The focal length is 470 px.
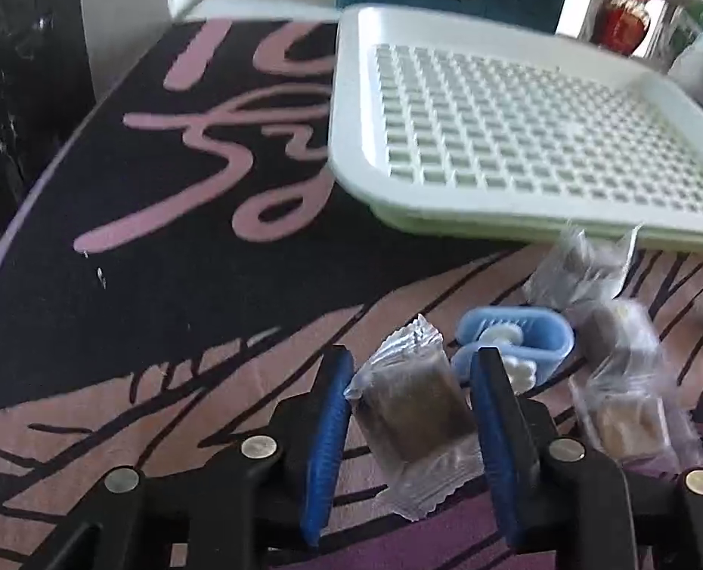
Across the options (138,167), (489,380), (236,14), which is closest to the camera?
(489,380)

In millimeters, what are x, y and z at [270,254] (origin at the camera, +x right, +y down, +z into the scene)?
(-33, -12, 189)

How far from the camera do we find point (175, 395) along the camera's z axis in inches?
5.65

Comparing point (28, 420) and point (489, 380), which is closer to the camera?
point (489, 380)

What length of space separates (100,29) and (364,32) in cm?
30.1

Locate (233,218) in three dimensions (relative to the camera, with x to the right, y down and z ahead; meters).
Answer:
(-0.053, -0.028, 0.200)

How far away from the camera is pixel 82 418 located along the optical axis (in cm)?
13.1

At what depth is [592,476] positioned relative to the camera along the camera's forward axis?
6.5 centimetres

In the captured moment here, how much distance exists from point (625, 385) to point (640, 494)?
0.101 m

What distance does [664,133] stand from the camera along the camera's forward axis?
0.305 m

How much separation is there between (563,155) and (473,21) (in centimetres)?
16.9

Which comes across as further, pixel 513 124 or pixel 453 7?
pixel 453 7

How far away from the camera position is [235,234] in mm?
193

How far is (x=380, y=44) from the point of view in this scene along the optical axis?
33.1cm

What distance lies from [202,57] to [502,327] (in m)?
0.290

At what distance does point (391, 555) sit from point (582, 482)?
0.245ft

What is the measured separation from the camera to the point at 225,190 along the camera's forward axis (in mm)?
211

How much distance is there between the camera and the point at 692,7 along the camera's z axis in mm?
428

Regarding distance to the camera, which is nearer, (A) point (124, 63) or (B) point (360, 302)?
(B) point (360, 302)

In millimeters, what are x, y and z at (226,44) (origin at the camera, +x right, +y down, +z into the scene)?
(-105, -189, 327)

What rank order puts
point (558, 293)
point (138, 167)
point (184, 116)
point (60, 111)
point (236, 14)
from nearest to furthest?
1. point (558, 293)
2. point (138, 167)
3. point (184, 116)
4. point (60, 111)
5. point (236, 14)

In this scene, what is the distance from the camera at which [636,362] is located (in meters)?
0.148

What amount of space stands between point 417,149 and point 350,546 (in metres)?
0.187
